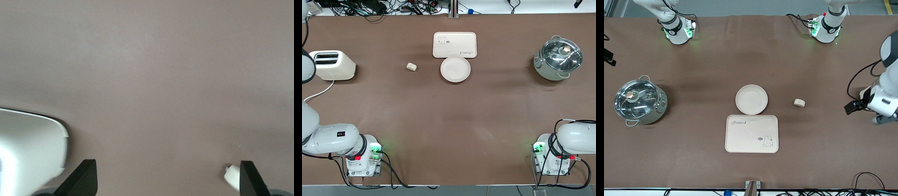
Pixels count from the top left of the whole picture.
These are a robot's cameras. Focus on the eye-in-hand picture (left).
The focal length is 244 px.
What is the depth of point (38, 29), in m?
0.527
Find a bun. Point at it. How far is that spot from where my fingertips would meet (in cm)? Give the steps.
Where the fingertips would meet: pixel (168, 175), depth ≈ 16.4 cm
Bun: pixel (231, 176), depth ≈ 52.5 cm
Ahead = object depth - fingertip depth = 52.5 - 16.4 = 36.1 cm
Right of the fingertips ≈ 11.4 cm
Down from the fingertips ≈ 14.0 cm
Straight-line distance = √(ahead² + right² + down²) = √(36.1² + 11.4² + 14.0²) = 40.4 cm
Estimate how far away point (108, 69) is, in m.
0.526
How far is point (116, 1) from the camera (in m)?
0.517
